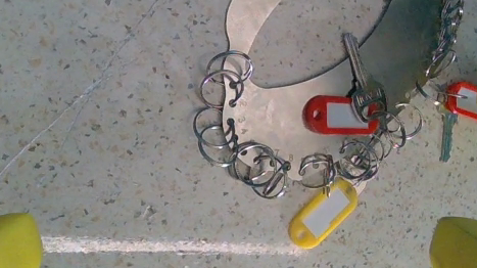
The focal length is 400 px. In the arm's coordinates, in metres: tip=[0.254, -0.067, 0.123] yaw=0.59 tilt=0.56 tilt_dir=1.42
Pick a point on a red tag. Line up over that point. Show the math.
Red tag: pixel (327, 115)
Going straight down, the gripper lands at: (147, 143)
Gap right in the image ≈ 0.102 m
Gap up in the image ≈ 0.010 m
Image right, in the arm's axes = (cos(yaw), sin(yaw)) = (cos(0.59), sin(0.59)) = (0.831, 0.556)
Image up, in the arm's axes = (-sin(yaw), cos(yaw)) = (-0.556, 0.831)
Move = gap right × image right + gap up × image up = 0.102 × (0.831, 0.556) + 0.010 × (-0.556, 0.831) = (0.079, 0.065) m
Goal = tip + move = (0.254, -0.067) + (0.079, 0.065) = (0.333, -0.002) m
Length of the move = √(0.079² + 0.065²) = 0.102 m
Already lined up (within 0.02 m)? 0.102 ≥ 0.02, so no
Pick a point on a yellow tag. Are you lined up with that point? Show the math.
Yellow tag: pixel (321, 217)
Going straight down, the gripper lands at: (147, 143)
Gap right in the image ≈ 0.102 m
Gap up in the image ≈ -0.053 m
Image right, in the arm's axes = (cos(yaw), sin(yaw)) = (cos(0.59), sin(0.59)) = (0.831, 0.556)
Image up, in the arm's axes = (-sin(yaw), cos(yaw)) = (-0.556, 0.831)
Move = gap right × image right + gap up × image up = 0.102 × (0.831, 0.556) + (-0.053) × (-0.556, 0.831) = (0.114, 0.013) m
Goal = tip + move = (0.254, -0.067) + (0.114, 0.013) = (0.368, -0.054) m
Length of the move = √(0.114² + 0.013²) = 0.115 m
Lined up (within 0.02 m)? 0.115 ≥ 0.02, so no
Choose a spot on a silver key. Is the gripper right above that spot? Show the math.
Silver key: pixel (368, 94)
Going straight down, the gripper lands at: (147, 143)
Gap right in the image ≈ 0.133 m
Gap up in the image ≈ 0.021 m
Image right, in the arm's axes = (cos(yaw), sin(yaw)) = (cos(0.59), sin(0.59)) = (0.831, 0.556)
Image up, in the arm's axes = (-sin(yaw), cos(yaw)) = (-0.556, 0.831)
Move = gap right × image right + gap up × image up = 0.133 × (0.831, 0.556) + 0.021 × (-0.556, 0.831) = (0.099, 0.091) m
Goal = tip + move = (0.254, -0.067) + (0.099, 0.091) = (0.353, 0.024) m
Length of the move = √(0.099² + 0.091²) = 0.134 m
Lined up (within 0.02 m)? 0.134 ≥ 0.02, so no
